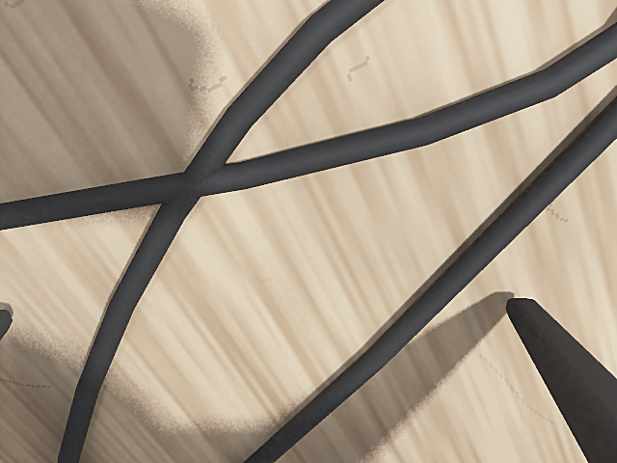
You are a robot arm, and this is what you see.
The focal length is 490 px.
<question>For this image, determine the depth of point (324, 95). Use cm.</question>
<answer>8.3</answer>
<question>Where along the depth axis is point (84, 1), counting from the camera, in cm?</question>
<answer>7.6</answer>
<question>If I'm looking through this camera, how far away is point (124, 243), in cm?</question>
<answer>9.5</answer>
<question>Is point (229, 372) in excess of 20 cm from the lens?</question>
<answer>nope</answer>
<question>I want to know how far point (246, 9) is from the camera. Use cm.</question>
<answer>7.6</answer>
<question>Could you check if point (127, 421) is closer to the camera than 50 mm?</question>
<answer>nope</answer>
